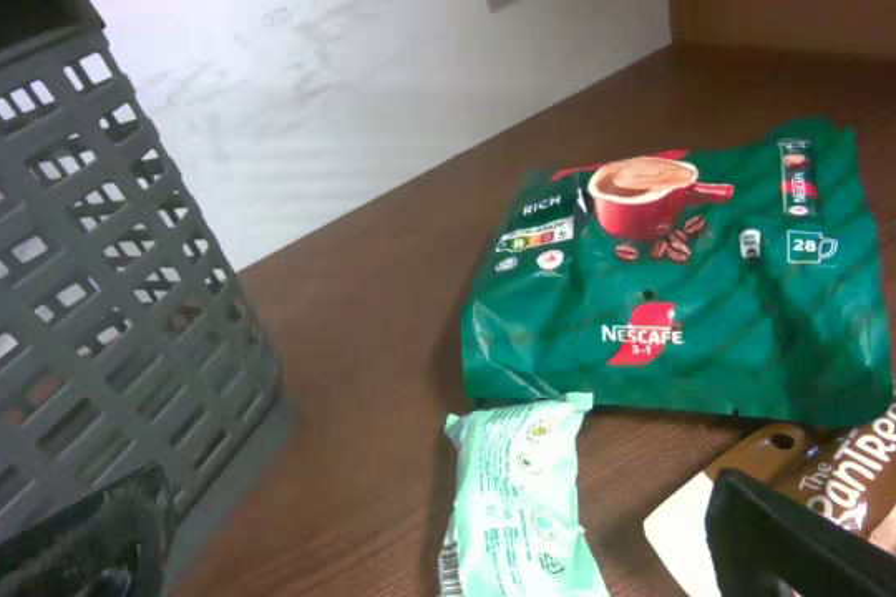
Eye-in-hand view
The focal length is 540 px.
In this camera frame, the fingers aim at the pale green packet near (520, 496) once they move down.
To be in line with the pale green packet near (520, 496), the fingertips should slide 0.033 m right.
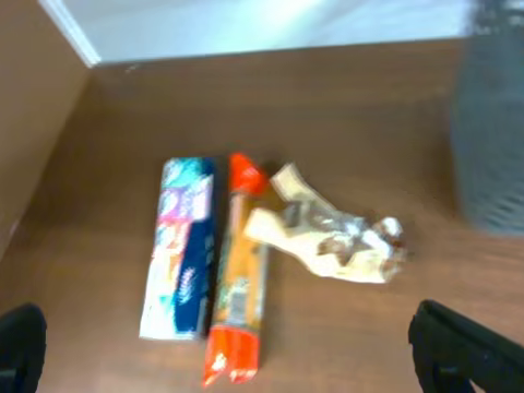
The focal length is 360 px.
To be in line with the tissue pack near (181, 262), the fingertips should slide 0.081 m left.
